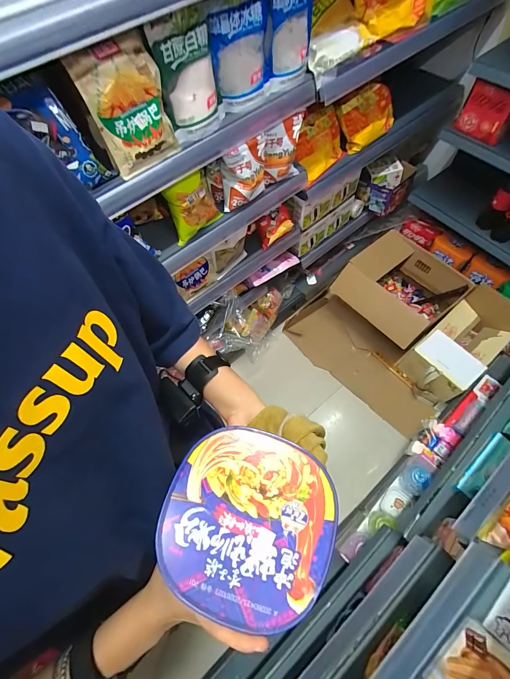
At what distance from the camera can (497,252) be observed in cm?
126.6

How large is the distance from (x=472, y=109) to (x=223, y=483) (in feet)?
4.582

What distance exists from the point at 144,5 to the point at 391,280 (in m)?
1.456

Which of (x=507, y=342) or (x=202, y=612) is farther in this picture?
(x=507, y=342)

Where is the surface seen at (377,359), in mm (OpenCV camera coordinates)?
(589, 95, 1499)

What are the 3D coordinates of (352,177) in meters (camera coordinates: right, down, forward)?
(0.360, -0.602, 1.158)

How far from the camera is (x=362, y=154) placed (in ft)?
3.516

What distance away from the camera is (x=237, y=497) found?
0.256 meters

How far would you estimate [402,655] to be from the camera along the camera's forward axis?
1.489ft

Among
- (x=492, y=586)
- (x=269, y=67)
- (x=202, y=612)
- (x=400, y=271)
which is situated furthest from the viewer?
(x=400, y=271)

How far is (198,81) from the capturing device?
581mm

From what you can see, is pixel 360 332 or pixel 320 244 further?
pixel 360 332

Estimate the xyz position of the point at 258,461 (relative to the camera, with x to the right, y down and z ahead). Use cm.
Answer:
(0.3, 10.4, 26.6)

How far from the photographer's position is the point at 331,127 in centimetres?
102.6

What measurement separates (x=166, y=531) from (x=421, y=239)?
1.614 meters

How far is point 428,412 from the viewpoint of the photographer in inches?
53.49

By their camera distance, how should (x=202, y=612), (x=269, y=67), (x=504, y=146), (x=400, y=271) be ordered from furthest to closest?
1. (x=400, y=271)
2. (x=504, y=146)
3. (x=269, y=67)
4. (x=202, y=612)

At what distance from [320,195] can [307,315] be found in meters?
0.615

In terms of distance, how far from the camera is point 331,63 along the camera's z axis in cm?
75.8

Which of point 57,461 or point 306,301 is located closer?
point 57,461

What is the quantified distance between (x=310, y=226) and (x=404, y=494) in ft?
3.344

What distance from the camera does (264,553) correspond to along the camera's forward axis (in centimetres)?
24.2

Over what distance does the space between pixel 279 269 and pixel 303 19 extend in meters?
0.723
